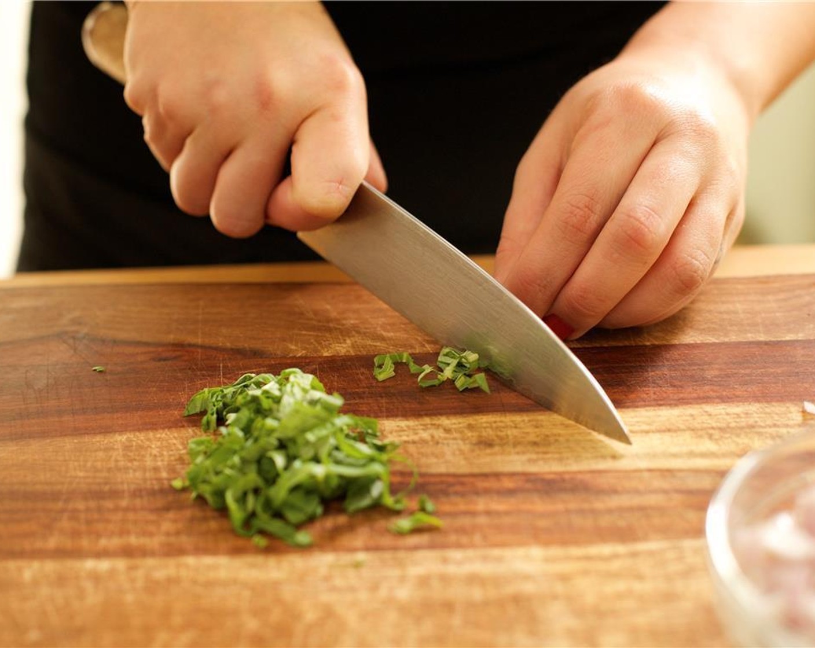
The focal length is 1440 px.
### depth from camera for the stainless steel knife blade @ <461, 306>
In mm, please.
The z-distance from the camera to the stainless steel knife blade @ <461, 306> is 568mm.

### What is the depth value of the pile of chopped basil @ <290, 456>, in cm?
From the lens, the pile of chopped basil @ <290, 456> is about 50.1cm away.

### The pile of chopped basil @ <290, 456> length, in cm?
The overall length of the pile of chopped basil @ <290, 456> works out to 9.6cm.

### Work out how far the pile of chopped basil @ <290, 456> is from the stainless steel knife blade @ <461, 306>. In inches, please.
The vector from the pile of chopped basil @ <290, 456> to the stainless steel knife blade @ <461, 306> has a length of 4.1in.

